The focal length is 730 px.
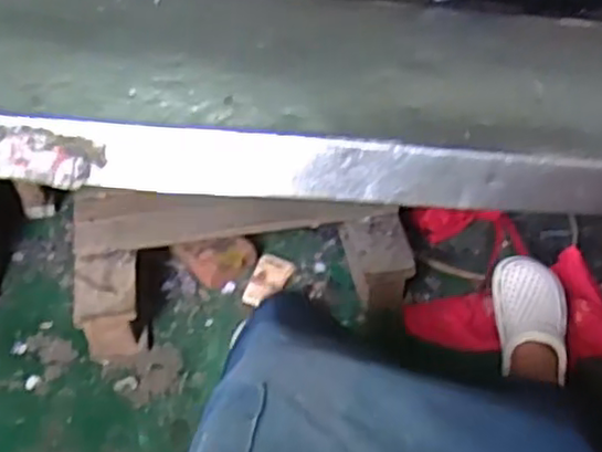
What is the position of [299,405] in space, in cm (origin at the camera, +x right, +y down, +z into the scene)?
(0.0, 14.7, 59.7)

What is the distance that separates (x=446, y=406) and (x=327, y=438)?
12.2 cm

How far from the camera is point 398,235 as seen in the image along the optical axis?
1.353m

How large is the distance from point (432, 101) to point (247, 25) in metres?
0.190

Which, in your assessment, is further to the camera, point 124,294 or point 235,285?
point 235,285

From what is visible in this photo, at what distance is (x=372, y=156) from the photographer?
0.594 m

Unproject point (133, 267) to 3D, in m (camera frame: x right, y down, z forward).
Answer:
(-0.281, 0.073, 1.288)

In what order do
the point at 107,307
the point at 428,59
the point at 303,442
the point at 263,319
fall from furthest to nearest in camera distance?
1. the point at 107,307
2. the point at 263,319
3. the point at 428,59
4. the point at 303,442

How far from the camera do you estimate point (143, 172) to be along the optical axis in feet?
2.054

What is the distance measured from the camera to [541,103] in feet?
2.122

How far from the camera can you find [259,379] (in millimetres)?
619

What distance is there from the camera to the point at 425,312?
4.524ft

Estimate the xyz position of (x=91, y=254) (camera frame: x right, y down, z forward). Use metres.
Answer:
(-0.356, 0.051, 1.313)

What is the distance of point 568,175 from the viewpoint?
22.86 inches

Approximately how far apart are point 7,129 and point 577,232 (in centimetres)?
116.8

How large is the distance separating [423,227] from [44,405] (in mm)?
763

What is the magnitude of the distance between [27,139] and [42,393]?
76.3cm

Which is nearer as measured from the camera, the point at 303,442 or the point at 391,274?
the point at 303,442

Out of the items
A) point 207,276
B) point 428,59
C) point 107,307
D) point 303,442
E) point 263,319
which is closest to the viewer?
point 303,442

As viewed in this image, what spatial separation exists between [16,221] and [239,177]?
103.4cm

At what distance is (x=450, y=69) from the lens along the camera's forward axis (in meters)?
0.655

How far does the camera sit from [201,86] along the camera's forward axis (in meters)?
0.654

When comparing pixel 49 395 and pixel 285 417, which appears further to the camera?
pixel 49 395
